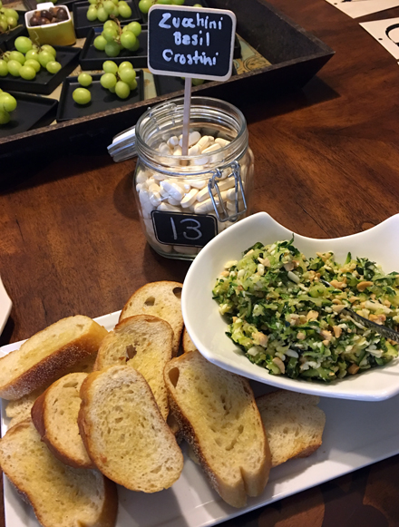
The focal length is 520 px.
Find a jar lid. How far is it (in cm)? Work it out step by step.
Position in the image: (123, 145)
Opposite edges: (114, 161), (134, 126)
Apparent size = √((134 − 114)² + (161 − 126)²) = 40 px
Real size ≈ 3.7 cm
Distance = focal length × real size ÷ apparent size = 520 × 3.7 ÷ 40 = 48.1 cm
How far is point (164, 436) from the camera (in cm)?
35.8
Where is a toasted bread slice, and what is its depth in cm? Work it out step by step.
Position in the image: (219, 425)
Opposite edges: (185, 355), (254, 494)
Apparent size = √((254 − 185)² + (494 − 355)²) = 155 px
Real size ≈ 11.0 cm
Distance = focal length × real size ÷ apparent size = 520 × 11.0 ÷ 155 = 36.9 cm
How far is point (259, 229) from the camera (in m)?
0.398
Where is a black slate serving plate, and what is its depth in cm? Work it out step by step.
Position in the image: (97, 98)
Opposite edges: (58, 105), (143, 89)
Apparent size = √((143 − 58)² + (105 − 89)²) = 86 px
Real size ≈ 11.1 cm
Distance = focal length × real size ÷ apparent size = 520 × 11.1 ÷ 86 = 67.1 cm
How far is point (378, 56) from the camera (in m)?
0.705
